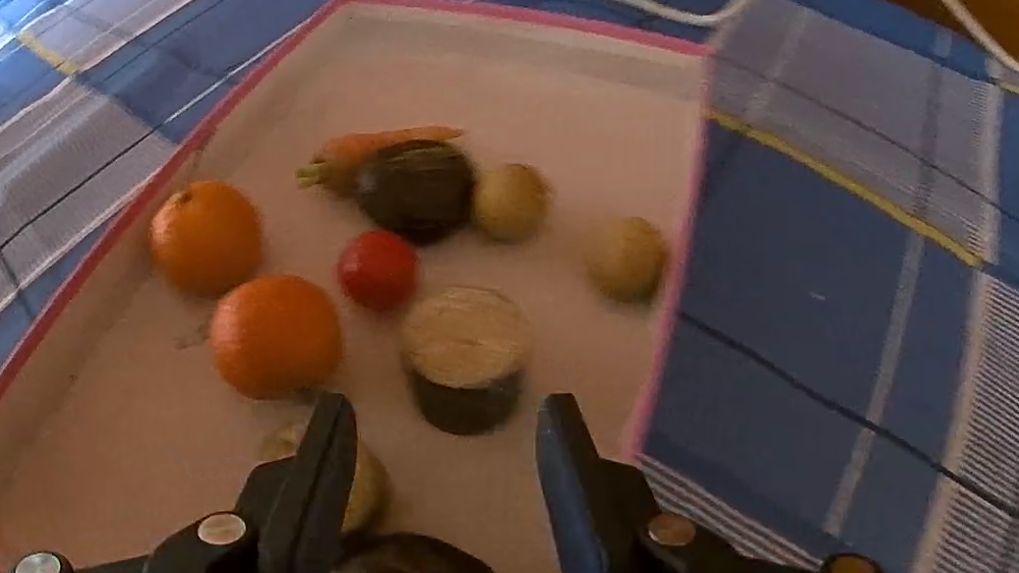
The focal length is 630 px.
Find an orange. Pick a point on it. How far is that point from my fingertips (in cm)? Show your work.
Where the fingertips would meet: pixel (449, 414), depth ≈ 12.9 cm
Orange: pixel (275, 330), depth ≈ 16.2 cm
Forward = object depth - fingertip depth = 16.2 - 12.9 = 3.3 cm
Right of the fingertips ≈ -4.6 cm
Down from the fingertips ≈ -1.3 cm
Straight-line distance = sqrt(forward^2 + right^2 + down^2) = sqrt(3.3^2 + (-4.6)^2 + (-1.3)^2) = 5.8 cm
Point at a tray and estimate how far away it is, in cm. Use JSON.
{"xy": [116, 431], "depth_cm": 17.9}
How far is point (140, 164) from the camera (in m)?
0.273
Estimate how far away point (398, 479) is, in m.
0.164
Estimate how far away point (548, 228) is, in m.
0.217
